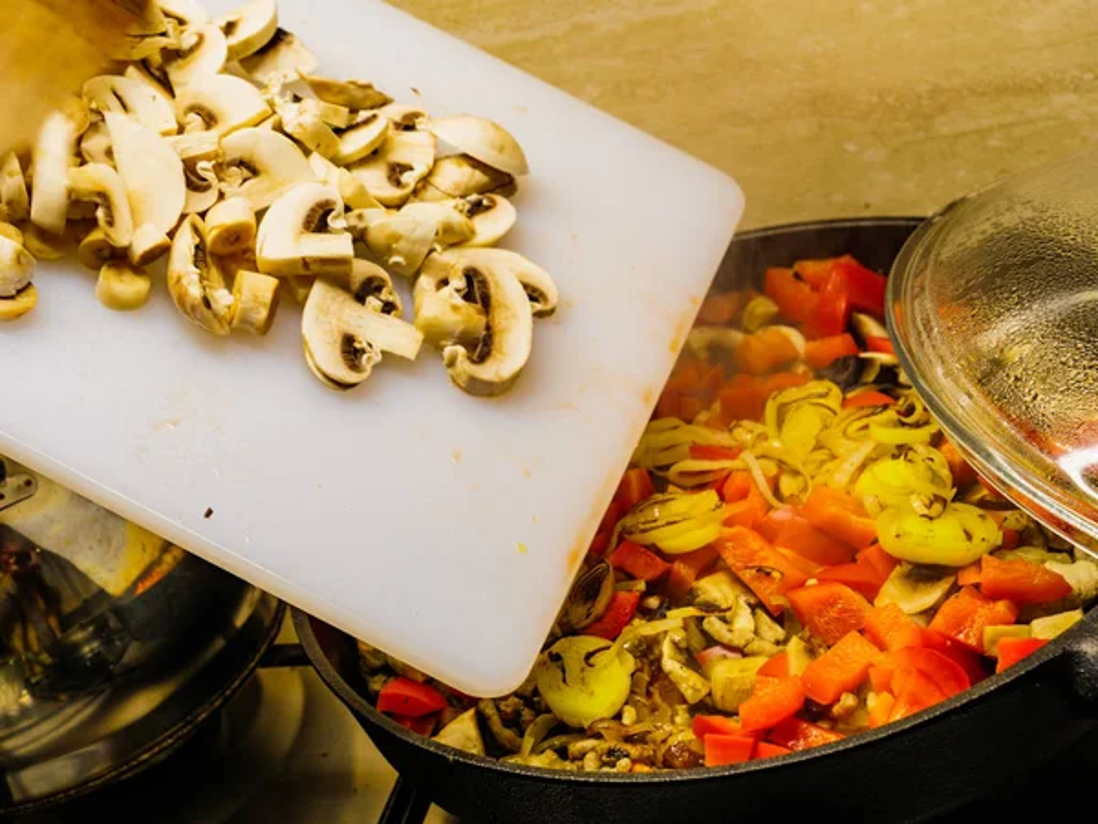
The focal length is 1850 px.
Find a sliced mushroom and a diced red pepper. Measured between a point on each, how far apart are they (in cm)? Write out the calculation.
Sliced mushroom: at (147, 185), depth: about 56.0 cm
Diced red pepper: at (972, 616), depth: about 57.9 cm
Difference in the image plane: about 28.7 cm
Depth difference = 57.9 - 56.0 = 1.9 cm
Distance = sqrt(difference in the image plane^2 + depth difference^2) = sqrt(28.7^2 + 1.9^2) = 28.8 cm
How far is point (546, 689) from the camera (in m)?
0.589
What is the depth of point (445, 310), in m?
0.563
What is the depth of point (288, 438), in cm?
55.0
